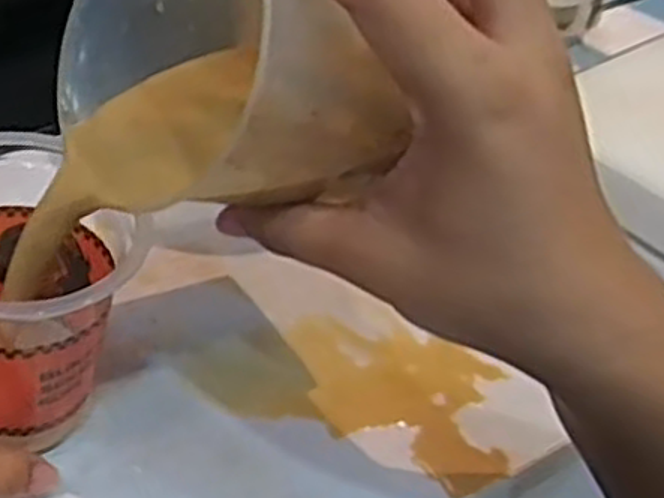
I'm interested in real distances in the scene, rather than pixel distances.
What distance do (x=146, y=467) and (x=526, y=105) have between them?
0.19 m

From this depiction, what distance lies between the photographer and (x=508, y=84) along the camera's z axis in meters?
0.27

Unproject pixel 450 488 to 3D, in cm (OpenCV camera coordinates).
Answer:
(4.4, 9.8, 38.9)

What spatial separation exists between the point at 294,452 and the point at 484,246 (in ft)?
0.46

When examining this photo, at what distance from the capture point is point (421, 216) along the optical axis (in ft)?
0.93

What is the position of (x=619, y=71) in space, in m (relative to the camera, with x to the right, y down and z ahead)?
(0.148, -0.096, 0.588)

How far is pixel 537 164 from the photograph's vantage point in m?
0.28

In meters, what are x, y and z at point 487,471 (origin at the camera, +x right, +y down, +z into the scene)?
(0.059, 0.092, 0.396)

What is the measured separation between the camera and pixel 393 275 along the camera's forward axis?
0.30m

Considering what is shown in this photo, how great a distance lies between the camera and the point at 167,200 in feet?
0.89

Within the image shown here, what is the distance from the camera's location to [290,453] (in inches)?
14.78

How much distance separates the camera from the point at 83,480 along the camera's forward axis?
33.8 centimetres

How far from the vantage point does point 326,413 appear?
0.40 meters

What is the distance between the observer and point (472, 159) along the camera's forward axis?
0.27 metres
